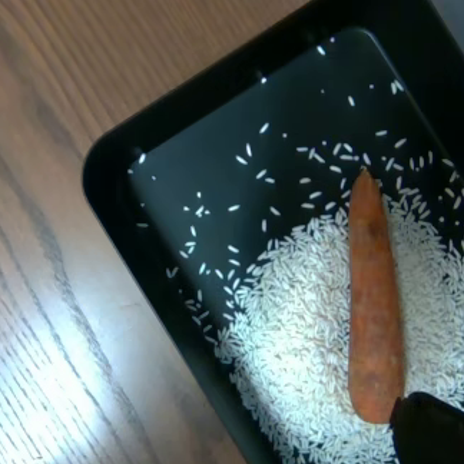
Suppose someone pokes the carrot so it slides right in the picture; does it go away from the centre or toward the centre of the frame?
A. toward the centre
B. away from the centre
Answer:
B
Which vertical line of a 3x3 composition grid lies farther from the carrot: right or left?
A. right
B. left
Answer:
B
